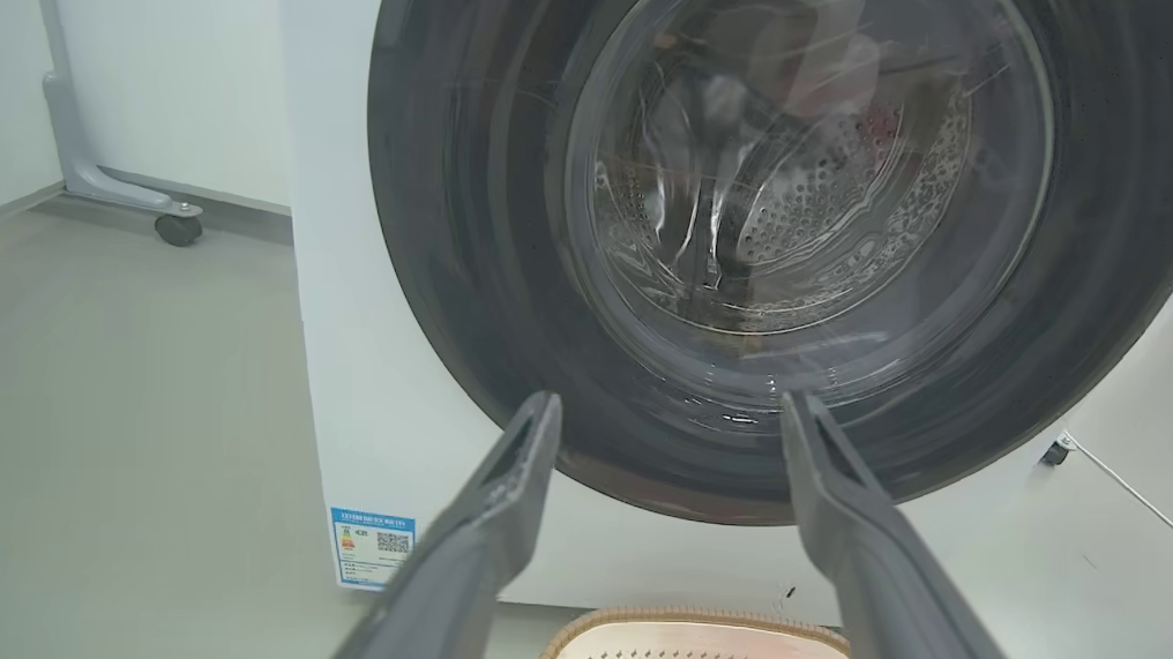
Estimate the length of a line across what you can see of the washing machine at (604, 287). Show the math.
True size ≈ 58.0 cm
Endpoints: (299, 287), (1171, 287)
Apparent size = 1171 - 299 = 872 px
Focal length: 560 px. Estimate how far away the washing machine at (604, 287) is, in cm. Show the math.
Distance = focal length × true size / apparent size = 560 × 58.0 / 872 = 37.2 cm
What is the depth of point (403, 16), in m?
0.26
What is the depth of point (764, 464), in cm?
45.2
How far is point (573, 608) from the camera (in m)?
0.62
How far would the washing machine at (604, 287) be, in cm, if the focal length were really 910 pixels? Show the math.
Distance = focal length × true size / apparent size = 910 × 58.0 / 872 = 60.5 cm
